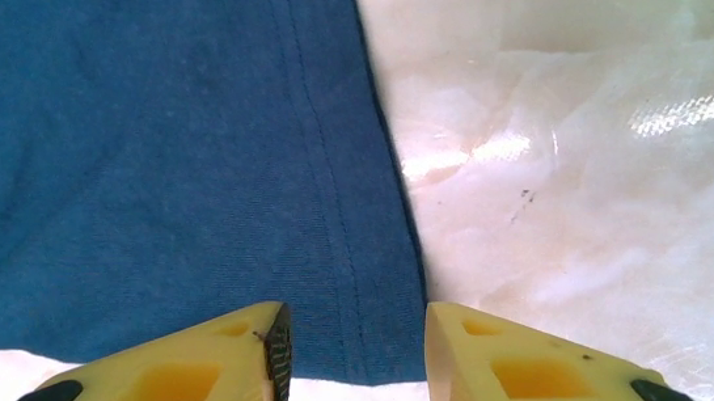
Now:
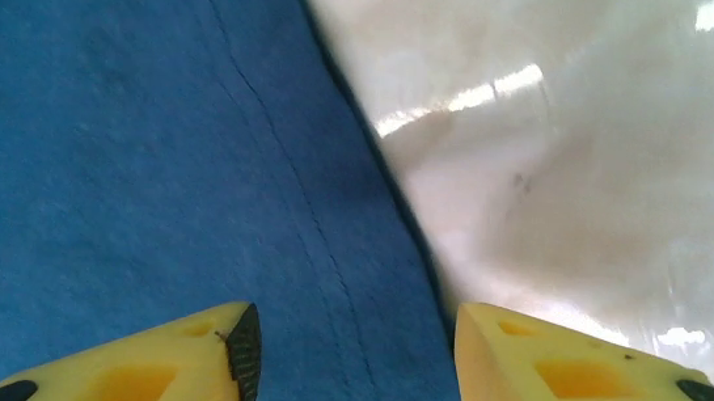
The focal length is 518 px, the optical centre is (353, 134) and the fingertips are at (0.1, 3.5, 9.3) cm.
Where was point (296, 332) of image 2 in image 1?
[306, 301]
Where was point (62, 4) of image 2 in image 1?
[174, 19]
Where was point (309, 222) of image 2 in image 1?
[335, 216]
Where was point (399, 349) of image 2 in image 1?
[387, 321]
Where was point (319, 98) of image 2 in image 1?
[364, 127]
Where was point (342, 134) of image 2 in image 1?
[375, 155]
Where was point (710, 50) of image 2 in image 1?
[666, 121]
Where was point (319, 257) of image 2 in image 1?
[337, 245]
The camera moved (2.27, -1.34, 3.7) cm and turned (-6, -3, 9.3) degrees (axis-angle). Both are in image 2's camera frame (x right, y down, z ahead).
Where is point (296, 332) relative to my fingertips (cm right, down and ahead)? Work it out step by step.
Same point in image 1: (306, 301)
Lens distortion: small
Corrected for the turn = (306, 301) rotated by (6, 3, -9.3) degrees = (357, 246)
Parallax in y = 246 − 332 = -86 px
Pixels from centre = 246 − 134 = 112 px
Depth = (focal length × move down − pixels from centre × move ahead) / parallax = (518 × (-1.34) − 112 × 3.7) / (-86) = (-694.12 − 414.4) / (-86) = -1108.52 / (-86) = 12.9 cm
Right of the camera = (x − centre x) × depth / focal length = (296 − 353) × 12.9 / 518 = -1.4 cm
Down from the camera = (y − centre y) × depth / focal length = (332 − 134) × 12.9 / 518 = 4.9 cm
Offset = (right, down, depth) − fingertips = (-1.4, 4.9, 12.9) − (0.1, 3.5, 9.3) = (-1.5, 1.4, 3.6) cm
Between the fingers? no
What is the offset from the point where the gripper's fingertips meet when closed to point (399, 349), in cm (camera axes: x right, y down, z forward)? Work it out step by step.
Same point in image 1: (387, 321)
Lens distortion: small
Corrected for the turn = (387, 321) rotated by (6, 3, -9.3) degrees = (438, 253)
Parallax in y = 253 − 349 = -96 px
Pixels from centre = 253 − 134 = 119 px
Depth = (focal length × move down − pixels from centre × move ahead) / parallax = (518 × (-1.34) − 119 × 3.7) / (-96) = (-694.12 − 440.3) / (-96) = -1134.42 / (-96) = 11.8 cm
Right of the camera = (x − centre x) × depth / focal length = (399 − 353) × 11.8 / 518 = 1.0 cm
Down from the camera = (y − centre y) × depth / focal length = (349 − 134) × 11.8 / 518 = 4.9 cm
Offset = (right, down, depth) − fingertips = (1.0, 4.9, 11.8) − (0.1, 3.5, 9.3) = (0.9, 1.4, 2.5) cm
Between the fingers? no
